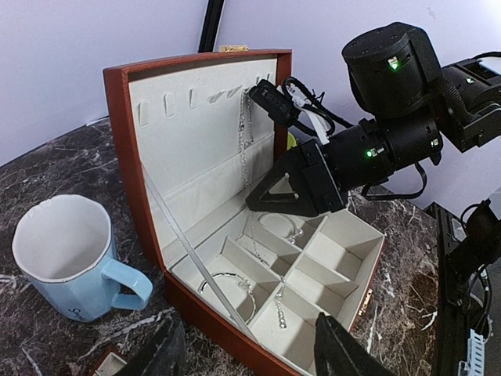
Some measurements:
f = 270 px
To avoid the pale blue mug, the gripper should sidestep right.
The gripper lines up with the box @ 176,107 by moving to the left.
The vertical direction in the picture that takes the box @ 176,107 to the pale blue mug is down.
